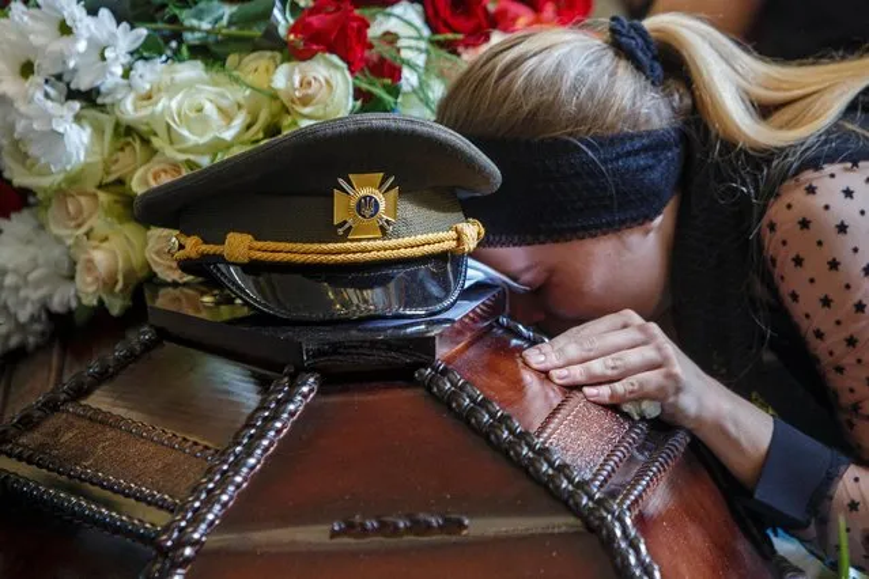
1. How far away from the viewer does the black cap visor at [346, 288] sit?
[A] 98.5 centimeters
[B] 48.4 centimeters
[A] 98.5 centimeters
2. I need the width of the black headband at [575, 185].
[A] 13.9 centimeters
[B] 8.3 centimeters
[B] 8.3 centimeters
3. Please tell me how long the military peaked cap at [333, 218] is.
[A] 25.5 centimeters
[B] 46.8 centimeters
[A] 25.5 centimeters
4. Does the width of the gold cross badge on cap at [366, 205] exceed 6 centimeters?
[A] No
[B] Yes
[A] No
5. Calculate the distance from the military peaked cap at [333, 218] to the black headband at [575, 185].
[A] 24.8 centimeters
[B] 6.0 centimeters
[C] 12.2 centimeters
[A] 24.8 centimeters
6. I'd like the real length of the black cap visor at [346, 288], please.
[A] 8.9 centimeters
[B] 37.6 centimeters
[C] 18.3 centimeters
[C] 18.3 centimeters
